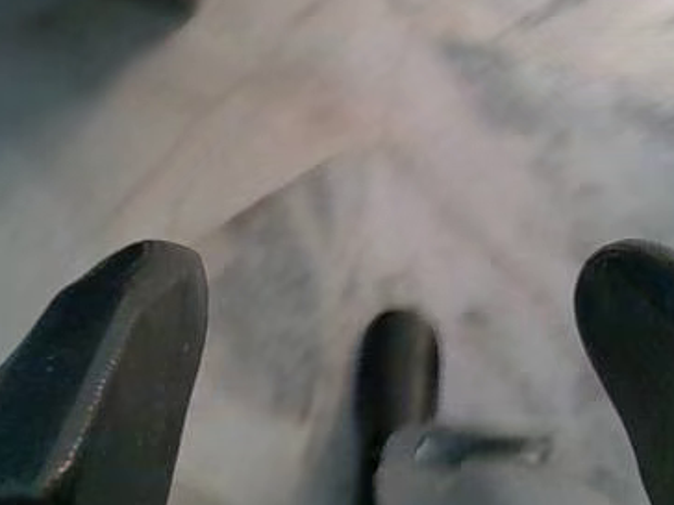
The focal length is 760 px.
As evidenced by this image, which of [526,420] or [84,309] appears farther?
[526,420]

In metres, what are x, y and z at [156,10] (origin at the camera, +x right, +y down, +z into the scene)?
(-0.175, -0.235, 0.717)

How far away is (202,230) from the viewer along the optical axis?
653 mm

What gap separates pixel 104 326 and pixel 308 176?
583 millimetres

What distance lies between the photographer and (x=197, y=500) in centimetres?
64.0

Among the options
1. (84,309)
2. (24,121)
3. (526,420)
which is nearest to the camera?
(84,309)

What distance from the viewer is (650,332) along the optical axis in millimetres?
86

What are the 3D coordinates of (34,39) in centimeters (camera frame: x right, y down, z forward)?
(-32.3, -22.7, 79.2)

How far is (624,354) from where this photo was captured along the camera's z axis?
95mm

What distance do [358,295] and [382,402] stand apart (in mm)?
92

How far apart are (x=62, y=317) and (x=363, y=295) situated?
57.5cm

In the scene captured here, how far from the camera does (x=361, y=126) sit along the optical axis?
653 millimetres

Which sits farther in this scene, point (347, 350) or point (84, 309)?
point (347, 350)

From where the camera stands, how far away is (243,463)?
64.2cm

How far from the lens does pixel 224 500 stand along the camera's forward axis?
64.0cm

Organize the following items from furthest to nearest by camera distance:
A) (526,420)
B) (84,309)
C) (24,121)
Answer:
(24,121)
(526,420)
(84,309)

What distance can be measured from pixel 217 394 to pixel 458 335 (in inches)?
8.32

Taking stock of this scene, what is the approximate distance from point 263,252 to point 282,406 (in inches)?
5.19

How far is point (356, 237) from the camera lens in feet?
2.127

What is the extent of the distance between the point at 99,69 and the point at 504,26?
0.392 meters

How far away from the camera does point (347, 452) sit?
0.642m

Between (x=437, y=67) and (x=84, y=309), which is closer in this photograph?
(x=84, y=309)

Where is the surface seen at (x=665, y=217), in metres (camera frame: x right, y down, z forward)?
(0.286, -0.031, 0.645)
